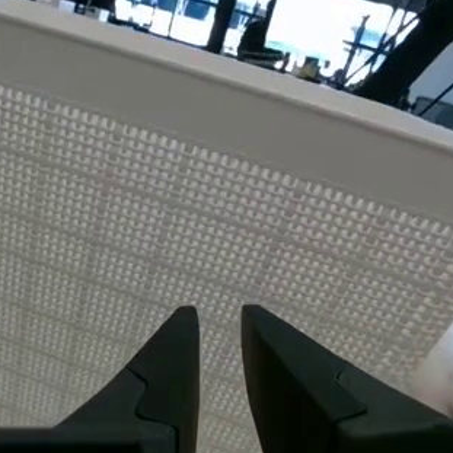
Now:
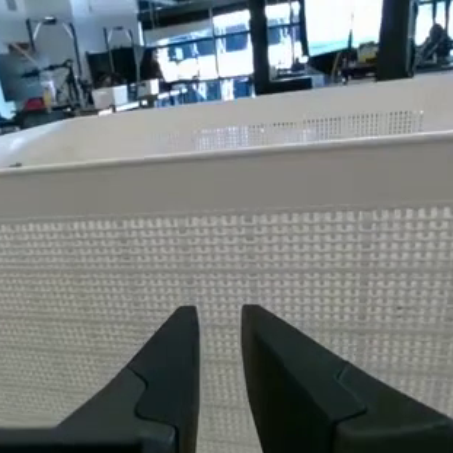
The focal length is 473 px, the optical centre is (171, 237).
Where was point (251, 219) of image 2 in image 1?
[191, 149]
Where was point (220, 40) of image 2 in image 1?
[183, 0]
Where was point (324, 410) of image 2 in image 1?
on the gripper
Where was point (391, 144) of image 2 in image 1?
[350, 123]
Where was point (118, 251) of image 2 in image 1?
[39, 135]
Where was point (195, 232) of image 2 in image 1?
[130, 143]
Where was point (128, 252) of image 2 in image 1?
[50, 141]
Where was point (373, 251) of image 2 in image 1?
[293, 221]
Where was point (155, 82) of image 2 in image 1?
[105, 13]
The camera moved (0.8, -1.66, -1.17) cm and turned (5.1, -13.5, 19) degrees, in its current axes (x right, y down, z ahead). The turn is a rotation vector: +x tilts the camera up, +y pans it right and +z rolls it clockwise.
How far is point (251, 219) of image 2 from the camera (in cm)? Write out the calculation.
In image 1: (191, 149)
Lens distortion: small
Without the rotation = (191, 149) rotated by (-5.1, 13.5, -19) degrees = (279, 169)
Shift in y = 169 - 219 = -50 px
Pixels from centre = 169 - 237 = -68 px
Depth = (focal length * move down - pixels from centre * move ahead) / shift = (473 * (-1.66) - (-68) * (-1.17)) / (-50) = (-785.18 - 79.56) / (-50) = -864.74 / (-50) = 17.3 cm
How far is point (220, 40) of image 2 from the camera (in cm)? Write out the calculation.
In image 1: (183, 0)
Lens distortion: small
Without the rotation = (183, 0) rotated by (-5.1, 13.5, -19) degrees = (222, 38)
Shift in x = 222 - 220 = 2 px, too small to triangulate
Depth by eye: about 482.2 cm
